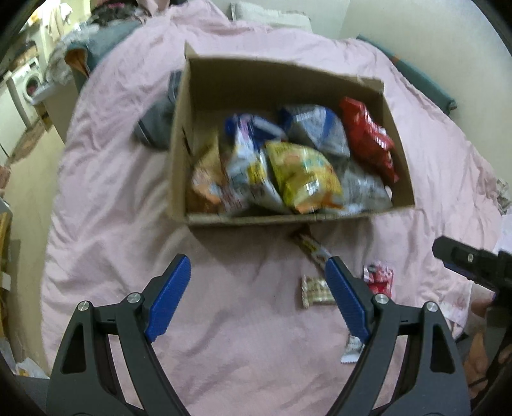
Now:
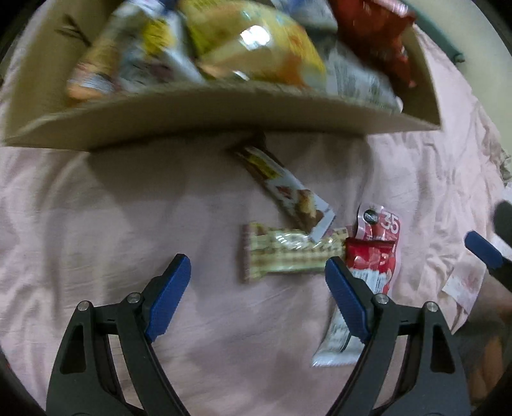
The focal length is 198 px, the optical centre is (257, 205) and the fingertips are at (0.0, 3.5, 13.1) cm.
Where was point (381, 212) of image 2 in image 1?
[379, 265]
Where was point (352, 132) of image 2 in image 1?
[359, 216]
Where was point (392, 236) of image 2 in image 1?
[387, 280]
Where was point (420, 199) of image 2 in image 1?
[409, 252]
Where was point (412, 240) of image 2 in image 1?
[403, 281]
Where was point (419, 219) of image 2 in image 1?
[407, 266]
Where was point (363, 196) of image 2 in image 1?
[366, 256]
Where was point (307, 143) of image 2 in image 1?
[332, 227]
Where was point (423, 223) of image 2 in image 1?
[411, 268]
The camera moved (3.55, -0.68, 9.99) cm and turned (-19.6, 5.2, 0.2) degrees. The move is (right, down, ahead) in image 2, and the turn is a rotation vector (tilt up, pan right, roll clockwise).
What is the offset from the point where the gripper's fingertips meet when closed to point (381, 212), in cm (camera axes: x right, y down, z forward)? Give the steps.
Same point in image 1: (379, 265)
Lens distortion: too large to triangulate
Estimated depth ≈ 14.6 cm
Right of the camera ≈ 10.7 cm
Down from the camera ≈ 0.6 cm
Offset = (right, down, depth) − fingertips = (10.7, 0.6, 14.6) − (0.0, 3.5, 13.1) = (10.7, -2.9, 1.5) cm
If I closed now, would that point be between the fingertips? no
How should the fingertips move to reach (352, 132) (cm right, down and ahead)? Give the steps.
Same point in image 1: (359, 216)
Lens distortion: too large to triangulate
Estimated depth ≈ 15.1 cm
Right of the camera ≈ 8.4 cm
Down from the camera ≈ -6.4 cm
Offset = (right, down, depth) − fingertips = (8.4, -6.4, 15.1) − (0.0, 3.5, 13.1) = (8.4, -9.9, 2.0) cm
If I closed now, would that point be between the fingertips? no
